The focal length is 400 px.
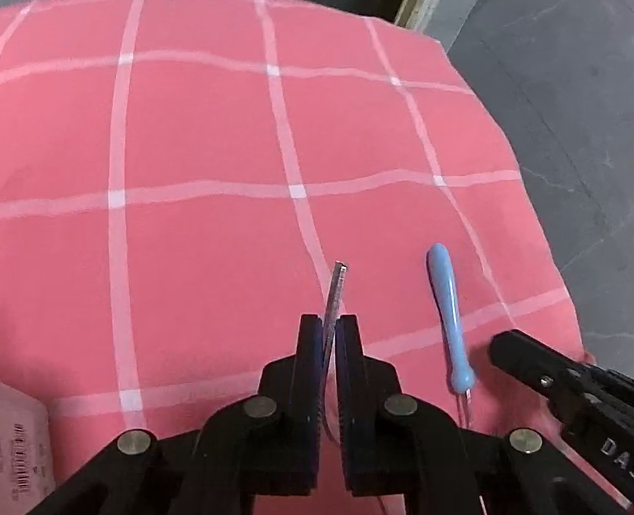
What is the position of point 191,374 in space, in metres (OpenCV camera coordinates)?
(-0.057, 0.055, 0.174)

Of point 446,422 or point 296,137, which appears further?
point 296,137

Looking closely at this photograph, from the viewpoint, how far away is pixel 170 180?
0.689 feet

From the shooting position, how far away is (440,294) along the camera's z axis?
22.3 centimetres

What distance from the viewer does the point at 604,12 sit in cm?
46.4

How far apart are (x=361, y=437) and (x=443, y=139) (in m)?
0.270

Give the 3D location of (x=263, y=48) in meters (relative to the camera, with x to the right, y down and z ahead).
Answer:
(-0.042, -0.159, 0.277)

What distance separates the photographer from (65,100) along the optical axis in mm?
200

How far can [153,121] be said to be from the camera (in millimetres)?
217

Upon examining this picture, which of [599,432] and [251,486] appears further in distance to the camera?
[599,432]

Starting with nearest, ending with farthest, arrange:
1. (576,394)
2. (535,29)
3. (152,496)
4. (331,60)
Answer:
(152,496)
(576,394)
(331,60)
(535,29)

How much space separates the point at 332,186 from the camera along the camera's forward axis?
0.803ft

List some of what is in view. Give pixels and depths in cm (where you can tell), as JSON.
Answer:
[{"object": "metal fork", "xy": [336, 292]}, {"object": "pink checked tablecloth", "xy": [135, 161], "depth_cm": 20.5}]

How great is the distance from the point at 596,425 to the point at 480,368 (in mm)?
101

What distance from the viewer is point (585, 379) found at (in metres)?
0.147

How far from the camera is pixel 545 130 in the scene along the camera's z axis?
0.670 metres

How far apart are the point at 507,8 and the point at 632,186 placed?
46.3 centimetres

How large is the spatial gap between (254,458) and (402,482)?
28 mm
